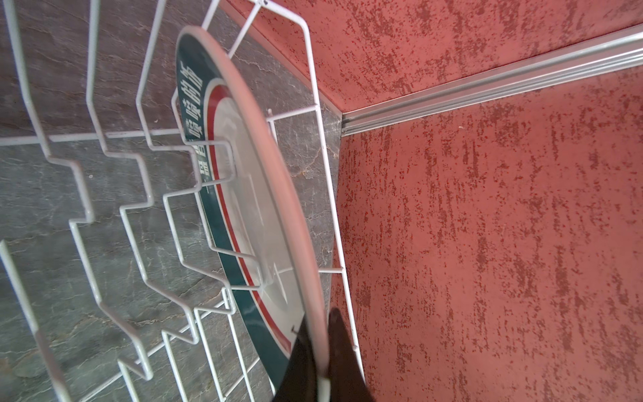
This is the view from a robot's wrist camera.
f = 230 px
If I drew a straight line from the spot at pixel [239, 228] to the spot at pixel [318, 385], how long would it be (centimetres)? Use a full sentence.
As the crow flies, the spot at pixel [239, 228] to the spot at pixel [318, 385] is 13.0 centimetres.
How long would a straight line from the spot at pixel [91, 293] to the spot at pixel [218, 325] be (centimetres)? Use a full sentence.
Measured point to point, the spot at pixel [91, 293] and the spot at pixel [218, 325] are 11.0 centimetres apart.
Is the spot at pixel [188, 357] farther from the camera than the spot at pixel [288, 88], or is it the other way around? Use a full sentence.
Seen from the camera, of the spot at pixel [188, 357] and the spot at pixel [288, 88] the further one is the spot at pixel [288, 88].
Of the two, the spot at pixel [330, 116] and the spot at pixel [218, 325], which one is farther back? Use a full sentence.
Between the spot at pixel [330, 116] and the spot at pixel [218, 325], the object deeper in the scene is the spot at pixel [330, 116].
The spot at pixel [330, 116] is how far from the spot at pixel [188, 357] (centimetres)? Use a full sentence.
Between the spot at pixel [188, 357] and the spot at pixel [330, 116], the distance is 36.8 centimetres.
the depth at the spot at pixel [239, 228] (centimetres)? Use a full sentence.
As far as I can tell, the spot at pixel [239, 228] is 17.4 centimetres from the camera.
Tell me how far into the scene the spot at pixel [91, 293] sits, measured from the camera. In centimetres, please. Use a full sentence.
The photo places the spot at pixel [91, 293] at a depth of 15.8 centimetres.
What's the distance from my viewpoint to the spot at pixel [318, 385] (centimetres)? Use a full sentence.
The camera sees the spot at pixel [318, 385] at a depth of 6.1 centimetres.
